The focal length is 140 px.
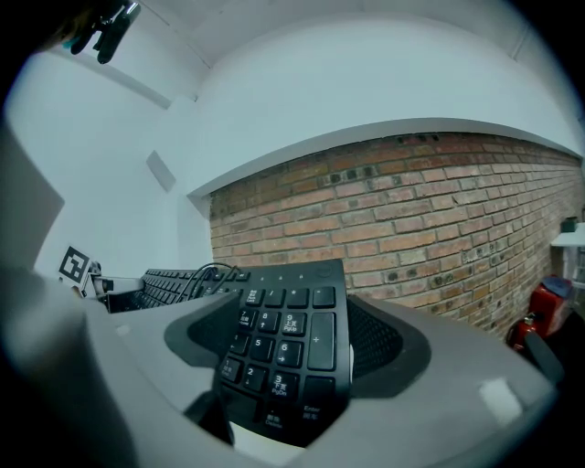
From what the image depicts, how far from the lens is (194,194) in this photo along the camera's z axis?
663mm

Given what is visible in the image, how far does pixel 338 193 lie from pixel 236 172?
1.445 feet

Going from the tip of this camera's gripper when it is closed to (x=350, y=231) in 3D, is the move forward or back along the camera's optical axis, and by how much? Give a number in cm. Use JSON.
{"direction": "forward", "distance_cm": 38.6}

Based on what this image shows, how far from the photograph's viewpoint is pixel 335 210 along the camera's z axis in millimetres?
516

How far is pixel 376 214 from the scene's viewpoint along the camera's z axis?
1.513ft

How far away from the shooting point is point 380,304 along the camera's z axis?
6.2 cm

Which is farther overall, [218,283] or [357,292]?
[357,292]

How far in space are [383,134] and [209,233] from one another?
3.200 feet

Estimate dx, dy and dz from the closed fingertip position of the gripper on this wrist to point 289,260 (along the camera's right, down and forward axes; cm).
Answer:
(-0.3, 7.4, 46.3)

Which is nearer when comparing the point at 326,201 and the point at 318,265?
the point at 318,265

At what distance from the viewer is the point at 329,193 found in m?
0.529

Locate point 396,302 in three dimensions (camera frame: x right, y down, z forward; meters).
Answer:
(0.390, 0.267, 0.410)

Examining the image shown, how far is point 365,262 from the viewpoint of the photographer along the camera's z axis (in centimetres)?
46.5

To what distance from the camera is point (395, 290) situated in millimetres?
415

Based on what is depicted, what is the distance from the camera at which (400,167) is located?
1.415ft

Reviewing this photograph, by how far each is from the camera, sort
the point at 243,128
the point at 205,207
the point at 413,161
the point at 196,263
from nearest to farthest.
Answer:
the point at 413,161
the point at 243,128
the point at 196,263
the point at 205,207

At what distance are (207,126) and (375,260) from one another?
1050 millimetres

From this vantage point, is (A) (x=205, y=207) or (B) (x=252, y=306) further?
(A) (x=205, y=207)

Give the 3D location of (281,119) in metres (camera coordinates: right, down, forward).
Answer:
(-0.038, -0.432, 0.451)

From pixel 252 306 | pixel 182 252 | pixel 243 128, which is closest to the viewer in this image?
pixel 252 306

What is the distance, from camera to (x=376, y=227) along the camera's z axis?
460 millimetres

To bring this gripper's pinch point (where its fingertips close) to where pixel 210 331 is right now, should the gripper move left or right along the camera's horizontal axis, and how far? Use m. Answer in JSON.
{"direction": "left", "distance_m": 0.033}

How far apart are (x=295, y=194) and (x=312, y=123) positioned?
0.281 m

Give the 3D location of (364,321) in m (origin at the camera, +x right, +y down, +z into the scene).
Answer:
(0.039, 0.049, 0.062)

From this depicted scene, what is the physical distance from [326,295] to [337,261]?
1.11 inches

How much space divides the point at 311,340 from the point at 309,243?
0.483 metres

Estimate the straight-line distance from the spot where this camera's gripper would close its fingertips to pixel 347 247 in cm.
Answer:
44.2
